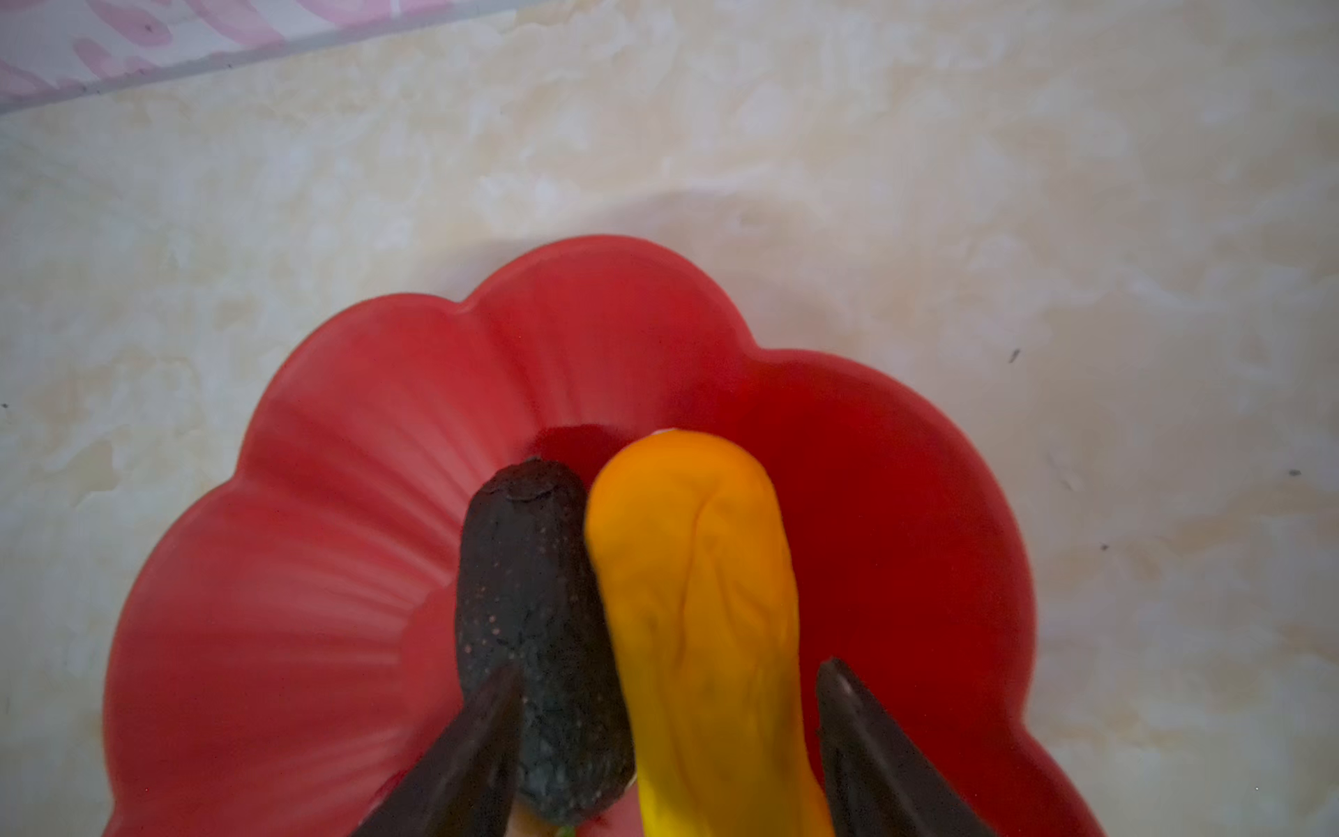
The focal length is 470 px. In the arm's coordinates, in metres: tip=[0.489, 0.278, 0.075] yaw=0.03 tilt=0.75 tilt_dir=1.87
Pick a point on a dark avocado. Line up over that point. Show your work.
Dark avocado: at (527, 591)
Spot straight below the gripper: (670, 676)
Error right in the image ≈ -0.037 m
Error up in the image ≈ 0.016 m
Image right, in the arm's axes = (cos(yaw), sin(yaw)) = (cos(0.03), sin(0.03)) = (1.000, 0.030)
Image up, in the arm's axes = (-sin(yaw), cos(yaw)) = (-0.030, 1.000)
Move = error right · image right + error up · image up = -0.037 · (1.000, 0.030) + 0.016 · (-0.030, 1.000) = (-0.037, 0.015) m
Goal = tip + move = (0.489, 0.278) + (-0.037, 0.015) = (0.452, 0.293) m
Length of the move = √((-0.037)² + 0.015²) = 0.040 m
Lined up already (within 0.02 m)? 0.040 ≥ 0.02, so no
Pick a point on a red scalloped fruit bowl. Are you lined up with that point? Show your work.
Red scalloped fruit bowl: at (286, 690)
Spot straight below the gripper: (670, 676)
Error right in the image ≈ -0.136 m
Error up in the image ≈ -0.016 m
Image right, in the arm's axes = (cos(yaw), sin(yaw)) = (cos(0.03), sin(0.03)) = (1.000, 0.030)
Image up, in the arm's axes = (-sin(yaw), cos(yaw)) = (-0.030, 1.000)
Move = error right · image right + error up · image up = -0.136 · (1.000, 0.030) + (-0.016) · (-0.030, 1.000) = (-0.136, -0.020) m
Goal = tip + move = (0.489, 0.278) + (-0.136, -0.020) = (0.353, 0.258) m
Length of the move = √((-0.136)² + (-0.020)²) = 0.137 m
Lined up (within 0.02 m)? 0.137 ≥ 0.02, so no
